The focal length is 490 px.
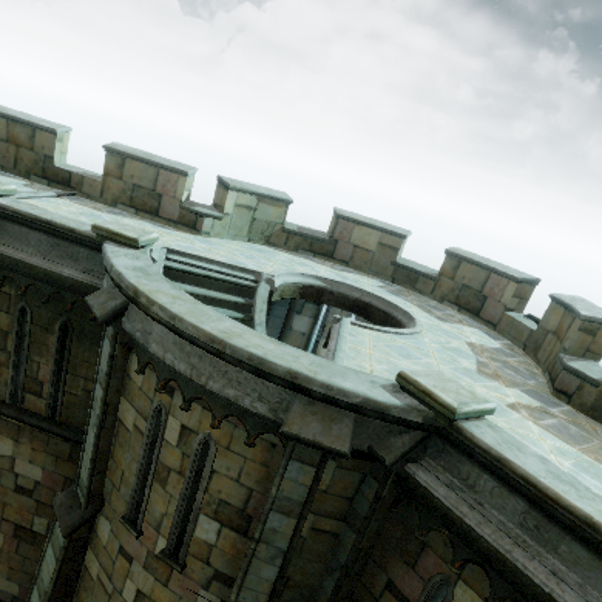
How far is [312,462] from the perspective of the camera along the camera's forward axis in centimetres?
647

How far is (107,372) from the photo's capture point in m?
8.09

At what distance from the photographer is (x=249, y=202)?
13.8 metres

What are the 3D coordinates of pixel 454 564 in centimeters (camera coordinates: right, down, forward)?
(194, 336, 610)

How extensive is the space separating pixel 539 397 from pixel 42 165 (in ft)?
42.5

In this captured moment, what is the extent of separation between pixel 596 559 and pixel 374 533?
2909 millimetres

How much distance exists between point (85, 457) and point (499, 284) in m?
10.6

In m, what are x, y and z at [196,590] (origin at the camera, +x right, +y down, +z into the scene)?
(-1.75, 4.86, 7.71)

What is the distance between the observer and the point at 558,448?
6.75 meters

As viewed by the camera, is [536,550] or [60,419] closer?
[536,550]

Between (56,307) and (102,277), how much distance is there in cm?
144

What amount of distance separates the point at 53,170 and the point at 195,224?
4.10 m

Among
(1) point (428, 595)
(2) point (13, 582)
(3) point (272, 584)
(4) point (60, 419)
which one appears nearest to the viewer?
(1) point (428, 595)

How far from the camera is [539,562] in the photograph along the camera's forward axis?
5263 millimetres

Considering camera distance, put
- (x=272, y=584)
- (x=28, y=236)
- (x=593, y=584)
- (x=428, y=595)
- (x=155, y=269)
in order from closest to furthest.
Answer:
(x=593, y=584) → (x=428, y=595) → (x=272, y=584) → (x=155, y=269) → (x=28, y=236)

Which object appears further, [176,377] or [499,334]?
[499,334]

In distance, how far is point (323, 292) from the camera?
41.7 ft

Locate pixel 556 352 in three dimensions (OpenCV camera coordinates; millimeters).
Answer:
(5016, 1071, 10072)

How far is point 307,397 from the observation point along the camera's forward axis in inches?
249

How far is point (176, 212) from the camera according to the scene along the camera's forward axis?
1293 centimetres

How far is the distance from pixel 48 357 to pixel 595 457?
33.4 feet

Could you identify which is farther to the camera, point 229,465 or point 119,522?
point 119,522

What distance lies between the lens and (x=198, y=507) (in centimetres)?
736
